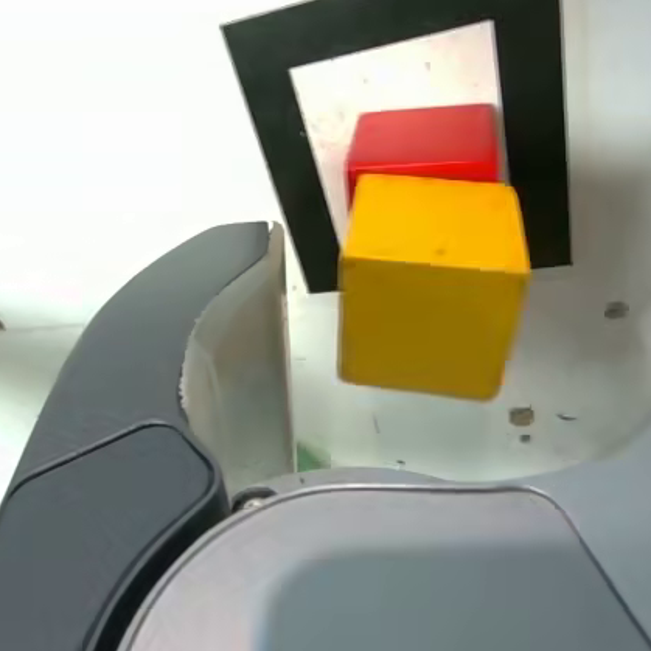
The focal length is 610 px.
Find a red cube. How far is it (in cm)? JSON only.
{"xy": [428, 142], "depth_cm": 17.1}
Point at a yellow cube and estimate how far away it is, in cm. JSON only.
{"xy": [434, 261], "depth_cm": 13.4}
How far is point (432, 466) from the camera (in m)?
0.292
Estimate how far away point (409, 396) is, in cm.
26.7
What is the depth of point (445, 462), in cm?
28.9
